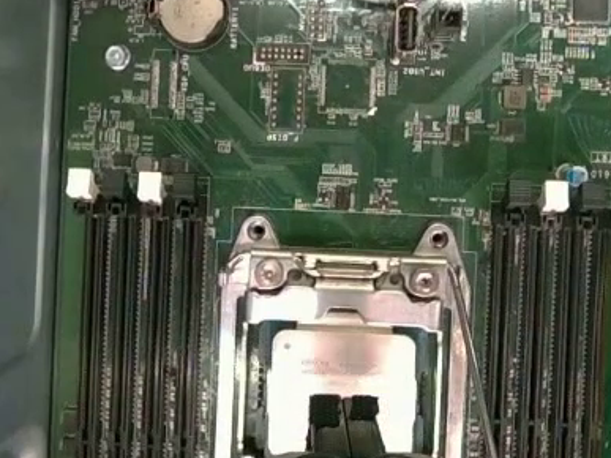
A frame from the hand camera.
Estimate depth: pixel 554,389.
~19.2 cm
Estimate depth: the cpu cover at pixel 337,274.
~18.9 cm
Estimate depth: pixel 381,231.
~19.3 cm
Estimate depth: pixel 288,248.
~19.2 cm
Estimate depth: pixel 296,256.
~18.9 cm
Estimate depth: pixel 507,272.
~19.0 cm
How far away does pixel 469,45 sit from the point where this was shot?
~18.8 cm
